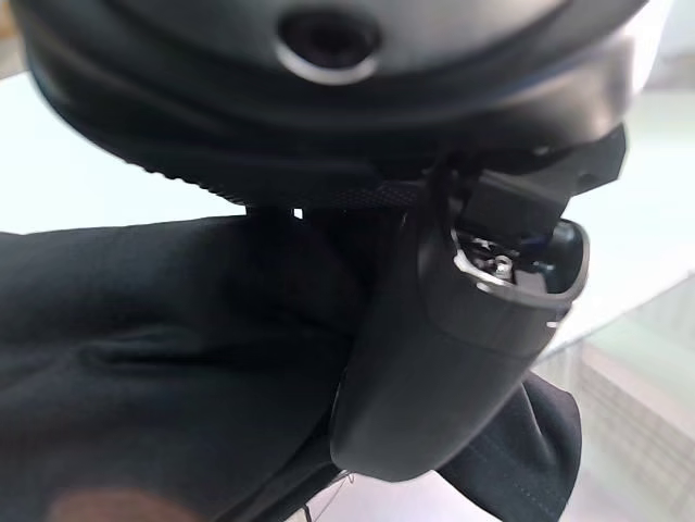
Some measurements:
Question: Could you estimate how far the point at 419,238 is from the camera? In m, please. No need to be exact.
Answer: I'd estimate 0.07 metres.

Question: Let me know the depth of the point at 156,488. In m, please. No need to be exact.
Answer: I'd say 0.09 metres.

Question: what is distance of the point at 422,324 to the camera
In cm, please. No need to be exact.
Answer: Approximately 7 centimetres.

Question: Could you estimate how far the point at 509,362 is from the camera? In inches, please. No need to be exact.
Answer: Looks like 3 inches.

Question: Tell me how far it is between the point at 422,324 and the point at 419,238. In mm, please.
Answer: I get 18 millimetres.

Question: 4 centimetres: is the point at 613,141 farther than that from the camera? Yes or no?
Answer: Yes

